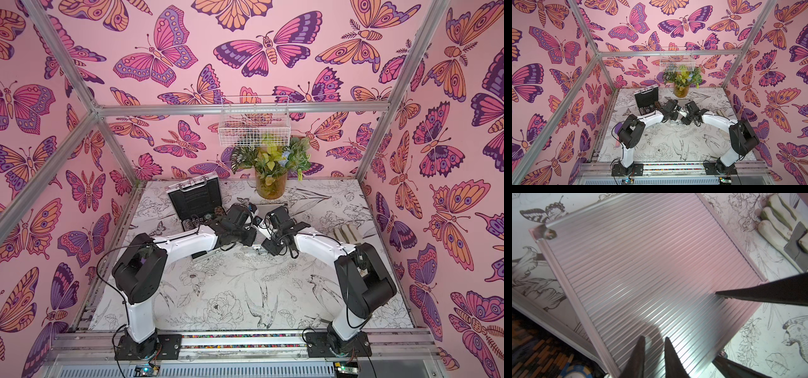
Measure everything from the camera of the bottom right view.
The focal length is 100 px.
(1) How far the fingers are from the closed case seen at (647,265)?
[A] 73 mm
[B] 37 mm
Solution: [A]
